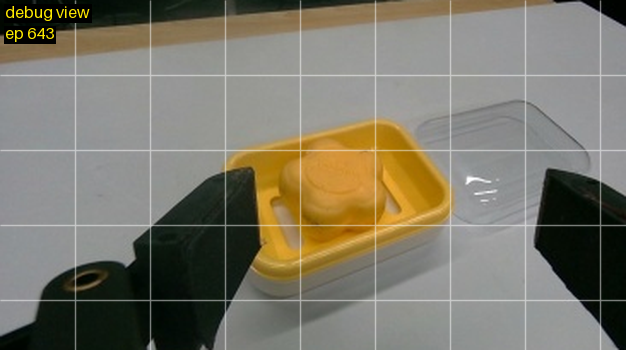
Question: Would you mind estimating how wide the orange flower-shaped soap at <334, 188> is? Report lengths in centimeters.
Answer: 6.2

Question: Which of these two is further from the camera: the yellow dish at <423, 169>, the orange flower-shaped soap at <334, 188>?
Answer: yellow dish

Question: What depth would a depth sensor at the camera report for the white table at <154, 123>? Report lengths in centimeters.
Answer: 28.9

